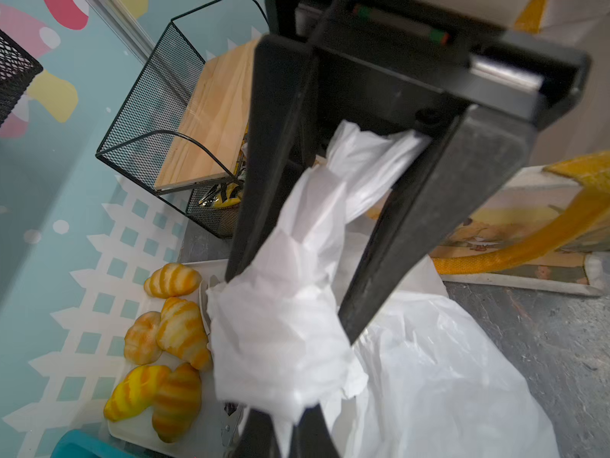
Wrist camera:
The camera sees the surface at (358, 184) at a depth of 3.2 in.
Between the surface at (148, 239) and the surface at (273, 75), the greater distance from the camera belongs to the surface at (148, 239).
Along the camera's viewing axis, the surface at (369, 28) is 3.0 in out.
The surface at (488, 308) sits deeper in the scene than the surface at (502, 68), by 9.2 in.
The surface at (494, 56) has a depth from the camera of 2.9 in.
